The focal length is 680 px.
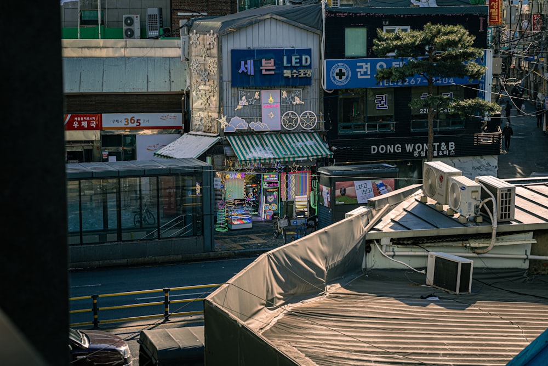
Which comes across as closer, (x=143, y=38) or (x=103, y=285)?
(x=103, y=285)

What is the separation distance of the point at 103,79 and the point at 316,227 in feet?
46.8

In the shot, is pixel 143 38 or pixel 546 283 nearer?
pixel 546 283

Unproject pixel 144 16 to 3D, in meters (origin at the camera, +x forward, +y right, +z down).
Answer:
(43.84, -8.27, -10.64)

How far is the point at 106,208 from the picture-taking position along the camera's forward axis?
2386 cm

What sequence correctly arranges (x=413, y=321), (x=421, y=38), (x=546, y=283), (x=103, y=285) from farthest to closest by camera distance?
(x=421, y=38) → (x=103, y=285) → (x=546, y=283) → (x=413, y=321)

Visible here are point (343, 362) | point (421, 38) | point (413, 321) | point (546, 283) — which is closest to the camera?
point (343, 362)

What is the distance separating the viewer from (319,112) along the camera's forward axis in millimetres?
32406

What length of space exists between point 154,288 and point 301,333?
13.1m

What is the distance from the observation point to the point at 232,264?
2444cm

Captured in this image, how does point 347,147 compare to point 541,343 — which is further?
point 347,147

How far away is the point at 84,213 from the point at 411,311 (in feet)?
53.6

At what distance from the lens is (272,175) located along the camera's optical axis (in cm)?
3111

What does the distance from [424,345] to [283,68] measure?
24.3m

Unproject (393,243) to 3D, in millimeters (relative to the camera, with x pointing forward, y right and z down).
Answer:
(11805, 2065, 1049)

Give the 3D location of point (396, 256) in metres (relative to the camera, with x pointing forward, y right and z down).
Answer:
(11.79, 2.11, 1.26)

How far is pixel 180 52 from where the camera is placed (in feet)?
121

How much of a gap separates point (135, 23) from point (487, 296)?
36.0 metres

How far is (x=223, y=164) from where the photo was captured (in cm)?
3080

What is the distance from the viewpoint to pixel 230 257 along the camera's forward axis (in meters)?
25.9

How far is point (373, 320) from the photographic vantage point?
9195 millimetres

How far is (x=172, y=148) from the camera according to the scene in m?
32.6

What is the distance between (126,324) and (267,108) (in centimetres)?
1598
